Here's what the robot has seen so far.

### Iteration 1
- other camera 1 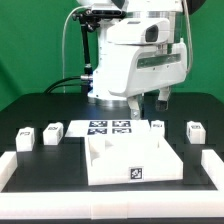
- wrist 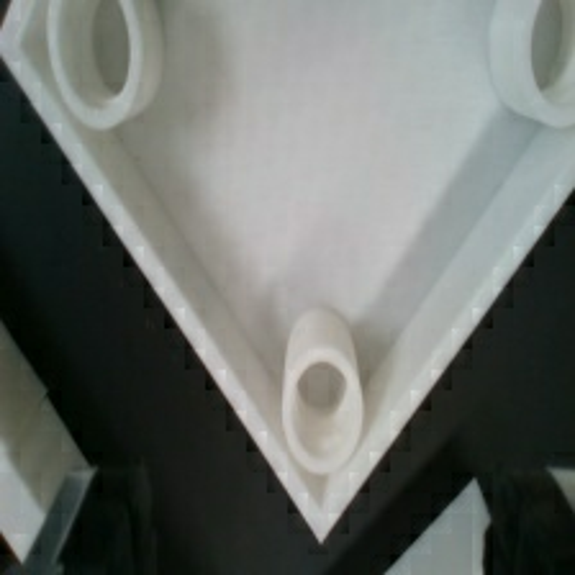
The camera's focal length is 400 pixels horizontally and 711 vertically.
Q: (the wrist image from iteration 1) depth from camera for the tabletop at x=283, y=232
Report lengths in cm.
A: 17.5 centimeters

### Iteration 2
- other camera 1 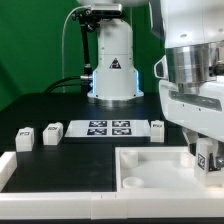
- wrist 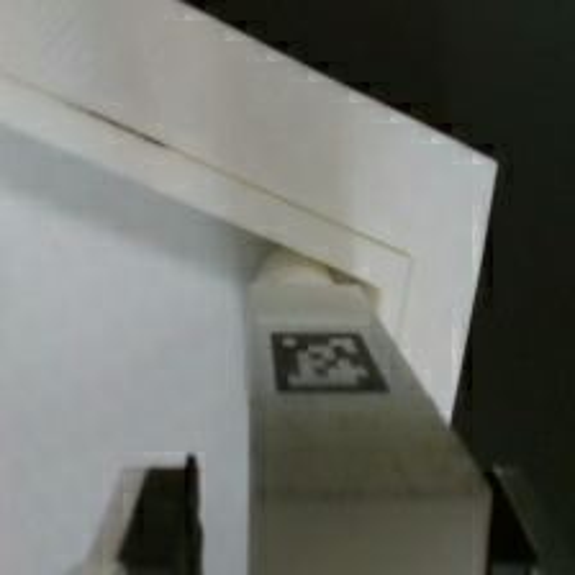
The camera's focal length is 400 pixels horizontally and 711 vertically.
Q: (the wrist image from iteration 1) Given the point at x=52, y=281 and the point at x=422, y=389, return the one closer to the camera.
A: the point at x=422, y=389
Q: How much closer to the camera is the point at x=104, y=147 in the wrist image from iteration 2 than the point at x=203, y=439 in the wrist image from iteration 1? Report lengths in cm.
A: 9.2 centimeters
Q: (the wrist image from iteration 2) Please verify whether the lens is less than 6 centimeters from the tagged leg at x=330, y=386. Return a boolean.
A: false
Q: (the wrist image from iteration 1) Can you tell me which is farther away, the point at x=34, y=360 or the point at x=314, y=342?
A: the point at x=34, y=360
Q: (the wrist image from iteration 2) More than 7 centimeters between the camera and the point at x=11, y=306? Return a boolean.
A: true
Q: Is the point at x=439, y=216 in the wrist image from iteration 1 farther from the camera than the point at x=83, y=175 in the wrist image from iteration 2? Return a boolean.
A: true
